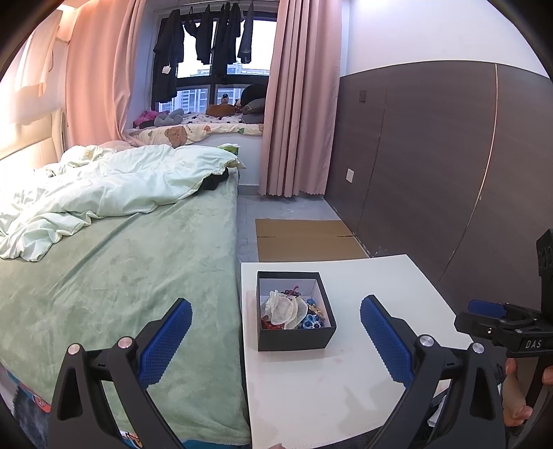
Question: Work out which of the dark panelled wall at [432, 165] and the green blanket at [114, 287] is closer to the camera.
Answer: The green blanket.

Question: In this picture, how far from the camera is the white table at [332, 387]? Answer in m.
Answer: 0.234 m.

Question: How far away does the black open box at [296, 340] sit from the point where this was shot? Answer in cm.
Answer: 26.9 cm.

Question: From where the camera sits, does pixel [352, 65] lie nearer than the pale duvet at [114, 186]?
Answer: No.

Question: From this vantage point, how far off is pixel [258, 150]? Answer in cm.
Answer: 171.7 cm.

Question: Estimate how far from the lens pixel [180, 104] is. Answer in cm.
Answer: 212.8 cm.

